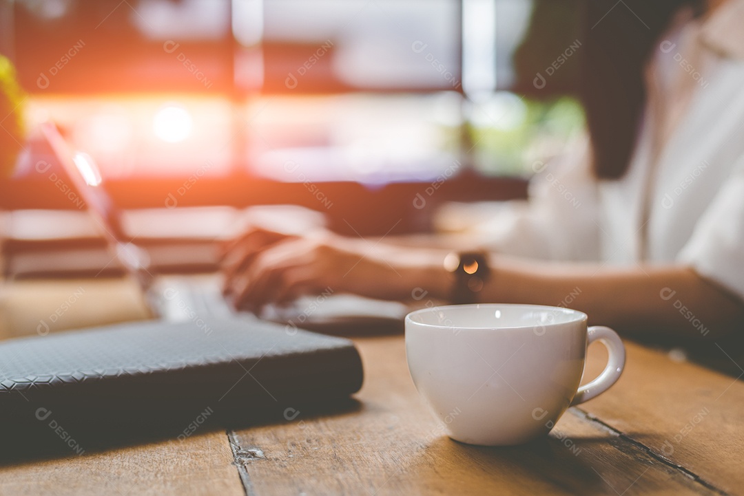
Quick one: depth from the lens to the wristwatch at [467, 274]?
around 33.0in

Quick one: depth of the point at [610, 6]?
around 42.0in

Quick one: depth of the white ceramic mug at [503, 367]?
around 21.6in

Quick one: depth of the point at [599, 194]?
around 46.0in

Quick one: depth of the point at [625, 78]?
around 43.0in

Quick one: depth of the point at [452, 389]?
around 22.0in

